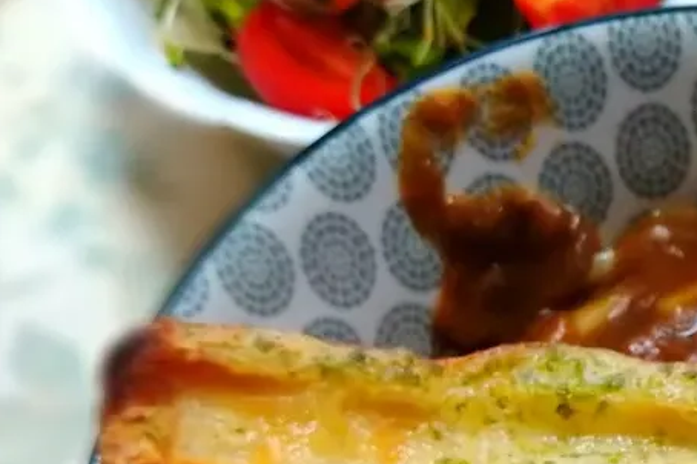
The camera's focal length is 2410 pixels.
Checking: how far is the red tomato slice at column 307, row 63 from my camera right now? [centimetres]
About 44.1 cm.

